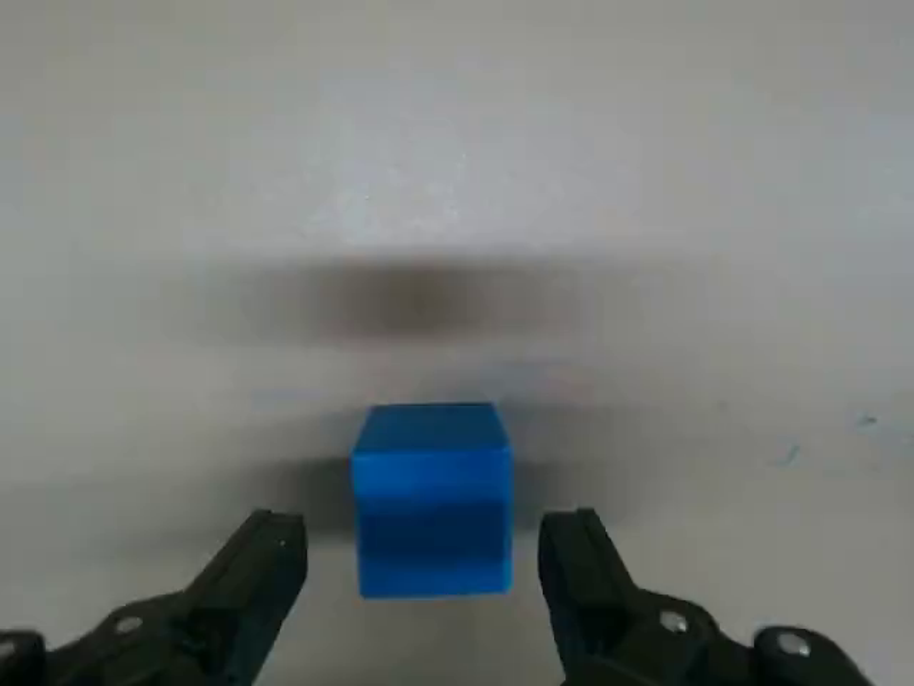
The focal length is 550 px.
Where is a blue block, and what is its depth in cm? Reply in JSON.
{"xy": [433, 495], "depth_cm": 16.5}
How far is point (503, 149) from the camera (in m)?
0.194
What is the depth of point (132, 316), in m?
0.197
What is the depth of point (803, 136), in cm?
19.9
